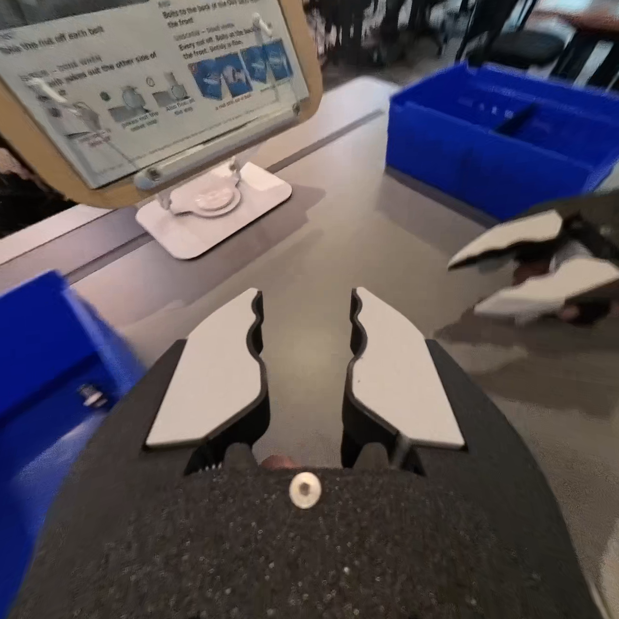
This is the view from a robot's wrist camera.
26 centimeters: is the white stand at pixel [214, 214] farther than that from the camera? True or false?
True.

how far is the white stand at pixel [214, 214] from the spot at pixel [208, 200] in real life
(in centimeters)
3.6 centimeters or so.

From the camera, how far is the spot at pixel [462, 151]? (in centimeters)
About 36.4 centimeters.

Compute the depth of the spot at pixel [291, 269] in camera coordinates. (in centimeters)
About 35.6 centimeters.

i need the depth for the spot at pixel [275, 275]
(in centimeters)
Maybe 35.2 centimeters.

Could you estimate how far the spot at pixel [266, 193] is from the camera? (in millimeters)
It's about 441 millimeters away.

